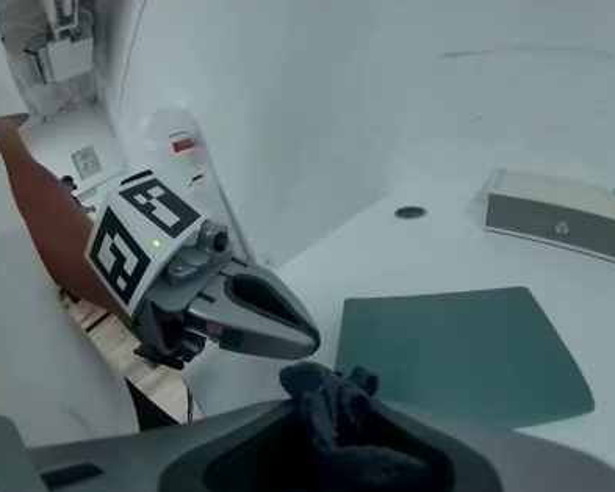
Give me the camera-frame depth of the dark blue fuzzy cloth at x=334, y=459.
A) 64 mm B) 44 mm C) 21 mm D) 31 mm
A
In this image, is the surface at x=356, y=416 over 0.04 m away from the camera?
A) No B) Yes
B
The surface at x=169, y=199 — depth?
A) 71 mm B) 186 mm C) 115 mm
B
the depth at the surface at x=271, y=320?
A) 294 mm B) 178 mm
B
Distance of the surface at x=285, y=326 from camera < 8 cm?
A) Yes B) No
B
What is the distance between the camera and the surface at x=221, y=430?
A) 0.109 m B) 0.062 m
B
